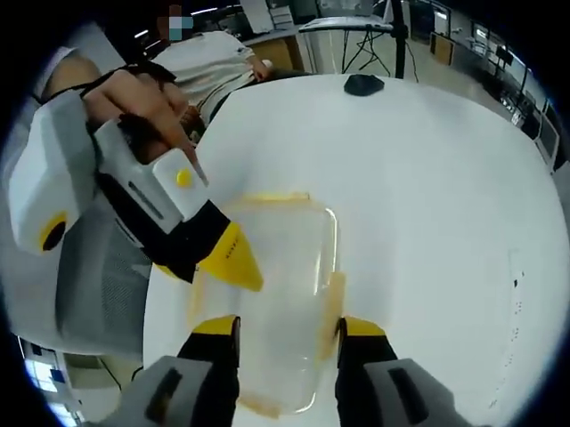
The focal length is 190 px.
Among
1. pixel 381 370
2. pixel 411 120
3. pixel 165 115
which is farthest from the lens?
pixel 411 120

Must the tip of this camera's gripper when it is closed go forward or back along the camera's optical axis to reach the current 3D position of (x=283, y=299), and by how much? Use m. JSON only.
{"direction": "forward", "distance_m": 0.065}

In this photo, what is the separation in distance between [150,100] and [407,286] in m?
0.26

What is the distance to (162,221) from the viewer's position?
70 millimetres

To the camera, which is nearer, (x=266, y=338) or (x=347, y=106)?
(x=266, y=338)

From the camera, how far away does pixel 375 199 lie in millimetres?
209

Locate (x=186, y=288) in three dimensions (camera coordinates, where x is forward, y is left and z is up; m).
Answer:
(0.226, 0.138, -0.086)

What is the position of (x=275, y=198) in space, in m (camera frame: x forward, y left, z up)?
(0.243, 0.013, 0.037)

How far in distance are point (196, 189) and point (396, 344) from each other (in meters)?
0.22

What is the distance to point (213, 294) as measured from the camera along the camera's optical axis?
0.21 metres

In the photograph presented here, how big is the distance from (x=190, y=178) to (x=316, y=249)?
0.16 m

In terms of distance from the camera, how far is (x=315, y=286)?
0.19 meters

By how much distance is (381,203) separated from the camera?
0.672 feet

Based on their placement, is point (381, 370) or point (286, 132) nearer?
point (381, 370)

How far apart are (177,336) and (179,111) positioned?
270 mm

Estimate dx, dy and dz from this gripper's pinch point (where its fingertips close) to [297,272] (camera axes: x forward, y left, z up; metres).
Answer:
(0.072, -0.001, 0.005)

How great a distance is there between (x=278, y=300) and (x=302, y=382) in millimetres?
102

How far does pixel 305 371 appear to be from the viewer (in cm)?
15.5

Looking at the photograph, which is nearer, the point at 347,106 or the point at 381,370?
the point at 381,370

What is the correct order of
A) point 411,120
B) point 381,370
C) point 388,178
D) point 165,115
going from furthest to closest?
1. point 411,120
2. point 388,178
3. point 165,115
4. point 381,370

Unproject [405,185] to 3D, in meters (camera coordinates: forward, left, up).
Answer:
(0.205, -0.156, 0.054)

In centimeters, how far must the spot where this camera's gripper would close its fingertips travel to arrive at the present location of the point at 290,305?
6.7

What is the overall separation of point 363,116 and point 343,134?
0.07m

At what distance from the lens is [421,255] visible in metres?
0.17

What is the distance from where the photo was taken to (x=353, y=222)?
20.6cm

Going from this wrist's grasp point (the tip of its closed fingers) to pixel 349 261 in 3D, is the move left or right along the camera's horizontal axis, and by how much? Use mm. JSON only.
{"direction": "right", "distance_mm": 57}

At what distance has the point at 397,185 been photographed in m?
0.21
